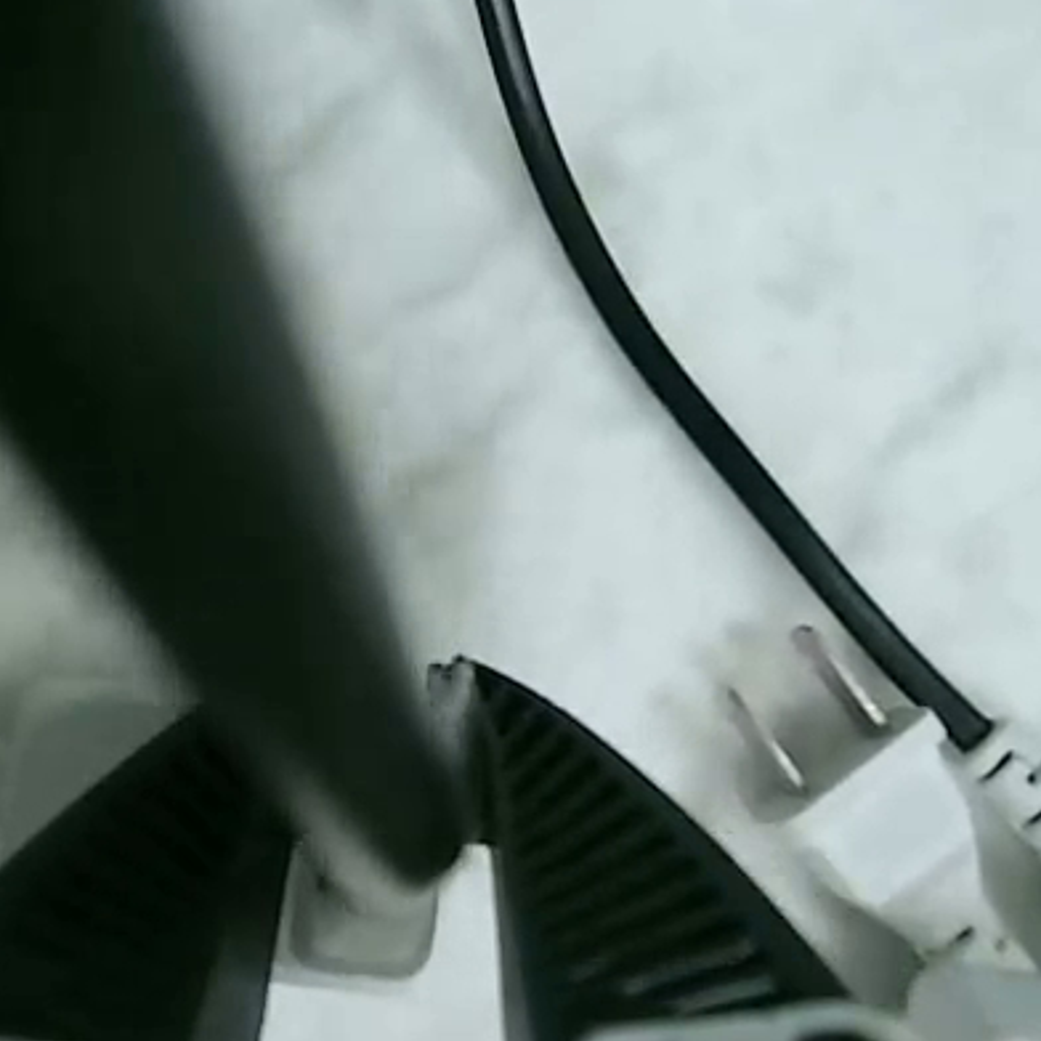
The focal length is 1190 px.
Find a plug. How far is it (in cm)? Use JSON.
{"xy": [882, 821], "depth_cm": 13.7}
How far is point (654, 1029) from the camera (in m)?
0.082
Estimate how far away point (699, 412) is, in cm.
15.1
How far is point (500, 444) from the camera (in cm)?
15.2
